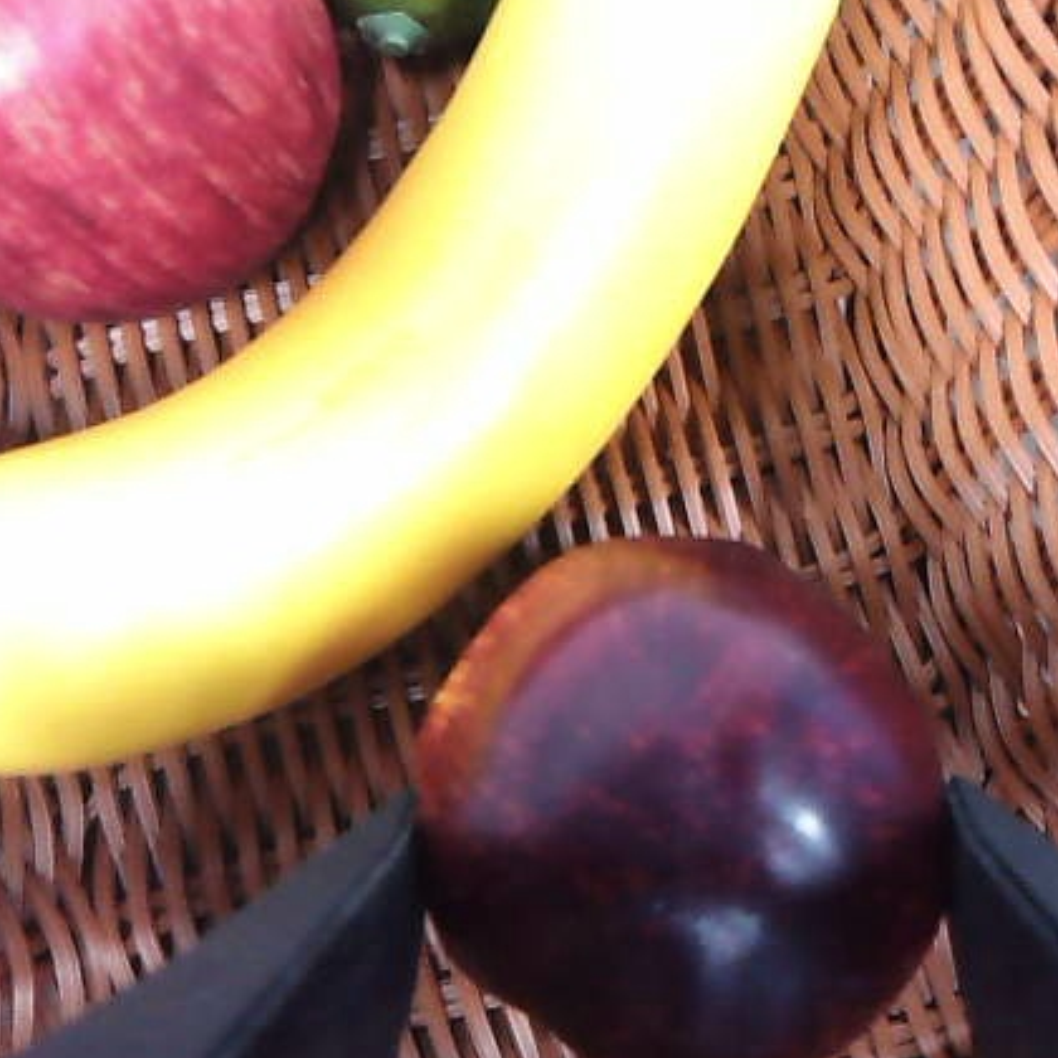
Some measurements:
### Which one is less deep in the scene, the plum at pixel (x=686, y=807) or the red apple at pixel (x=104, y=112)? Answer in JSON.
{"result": "plum"}

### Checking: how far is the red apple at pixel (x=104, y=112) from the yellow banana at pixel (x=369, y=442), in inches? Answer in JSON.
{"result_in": 1.8}

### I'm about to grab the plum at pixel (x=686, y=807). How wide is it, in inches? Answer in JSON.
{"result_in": 2.1}

